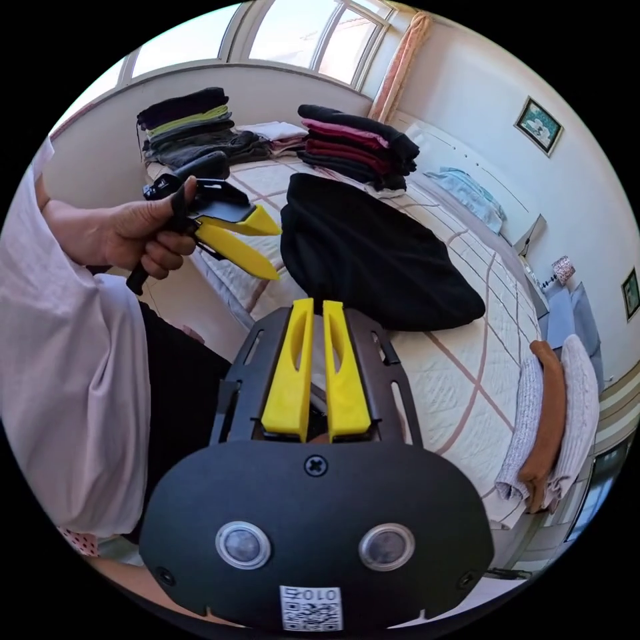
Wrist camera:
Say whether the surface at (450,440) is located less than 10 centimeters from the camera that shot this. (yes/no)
No
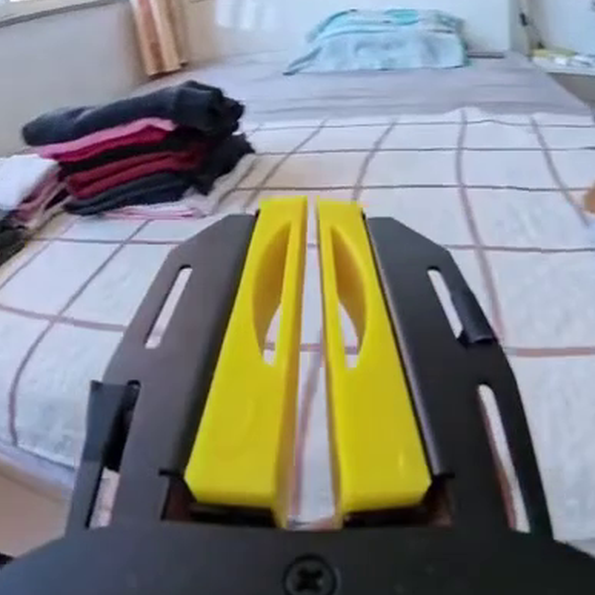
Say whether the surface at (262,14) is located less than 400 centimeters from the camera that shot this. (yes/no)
Yes
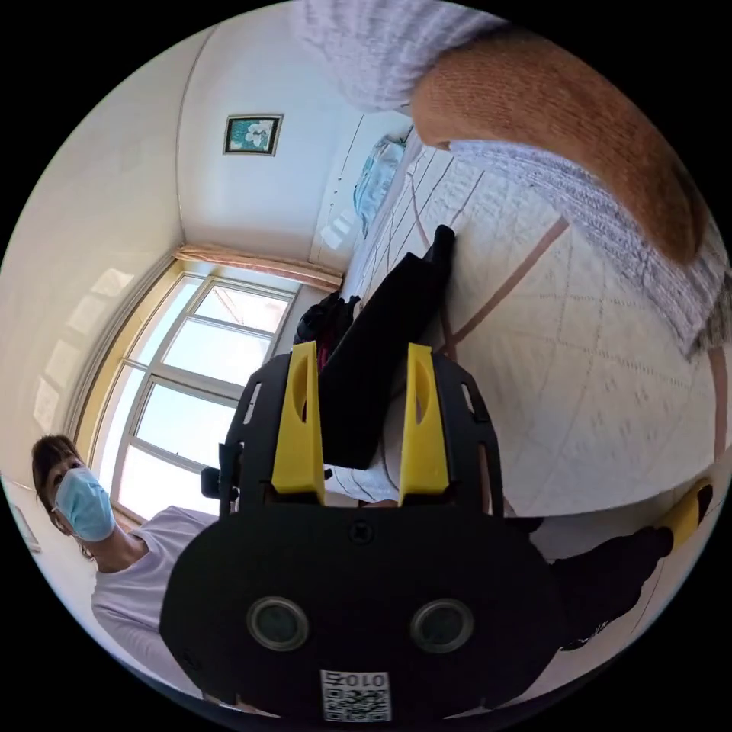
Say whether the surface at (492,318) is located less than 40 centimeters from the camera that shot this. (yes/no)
Yes
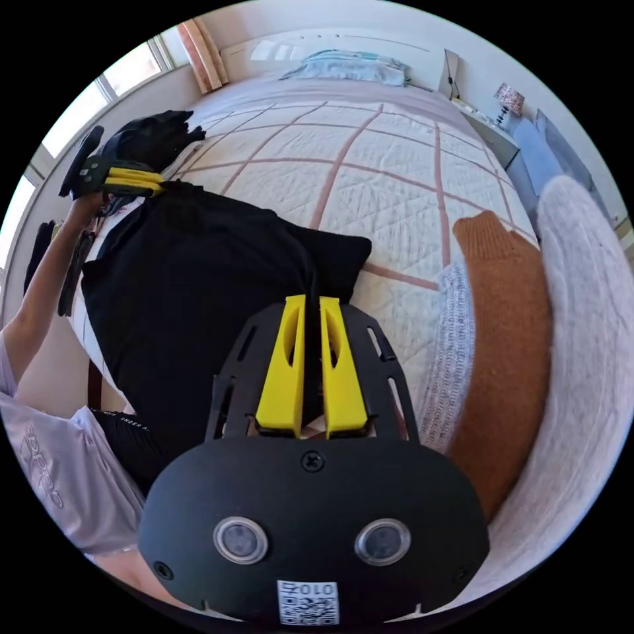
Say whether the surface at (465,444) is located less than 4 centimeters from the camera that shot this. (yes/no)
No
